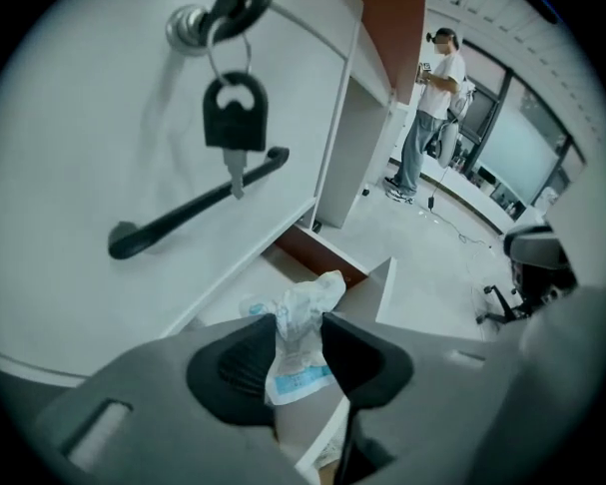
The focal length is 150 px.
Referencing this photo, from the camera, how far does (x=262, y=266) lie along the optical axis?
1.045 feet

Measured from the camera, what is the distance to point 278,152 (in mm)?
91

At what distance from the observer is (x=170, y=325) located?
0.276ft

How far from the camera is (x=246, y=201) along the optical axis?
0.101 metres

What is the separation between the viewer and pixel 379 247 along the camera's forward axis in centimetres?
83.2

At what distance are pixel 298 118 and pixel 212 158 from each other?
0.252 feet

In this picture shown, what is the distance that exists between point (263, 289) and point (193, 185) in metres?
0.264

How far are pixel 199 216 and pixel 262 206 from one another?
5.7 cm

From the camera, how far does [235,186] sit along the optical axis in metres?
0.060

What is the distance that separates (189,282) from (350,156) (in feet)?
2.297

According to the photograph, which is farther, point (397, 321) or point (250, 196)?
point (397, 321)

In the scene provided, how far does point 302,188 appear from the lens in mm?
174

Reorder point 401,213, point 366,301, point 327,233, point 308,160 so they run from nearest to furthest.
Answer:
1. point 308,160
2. point 366,301
3. point 327,233
4. point 401,213

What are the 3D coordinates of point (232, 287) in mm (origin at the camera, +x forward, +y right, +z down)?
(274, -140, 90)

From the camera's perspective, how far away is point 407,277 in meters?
0.724

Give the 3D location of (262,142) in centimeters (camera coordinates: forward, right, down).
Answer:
(4.1, -1.2, -3.1)

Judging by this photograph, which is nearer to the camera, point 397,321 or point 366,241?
point 397,321
